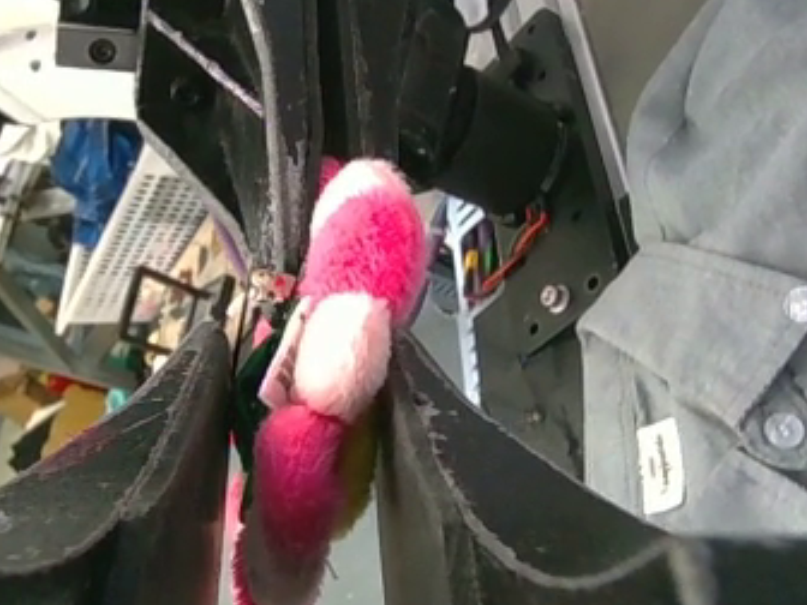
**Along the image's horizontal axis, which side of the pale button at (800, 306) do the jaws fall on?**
Left

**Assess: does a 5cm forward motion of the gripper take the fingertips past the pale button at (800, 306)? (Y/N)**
N

